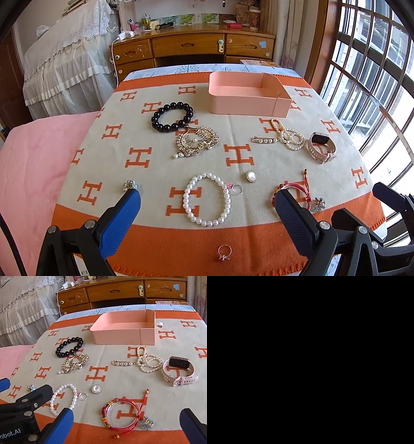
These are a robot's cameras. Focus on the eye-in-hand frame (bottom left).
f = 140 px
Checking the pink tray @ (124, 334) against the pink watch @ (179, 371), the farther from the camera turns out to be the pink tray.
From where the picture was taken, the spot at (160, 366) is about 26.5 cm away.
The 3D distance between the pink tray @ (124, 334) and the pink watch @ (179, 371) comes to 16.2 cm.
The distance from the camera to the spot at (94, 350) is 37.0 cm.
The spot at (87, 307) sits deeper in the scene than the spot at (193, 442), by 113.9 cm.
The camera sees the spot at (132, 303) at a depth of 108.9 cm.
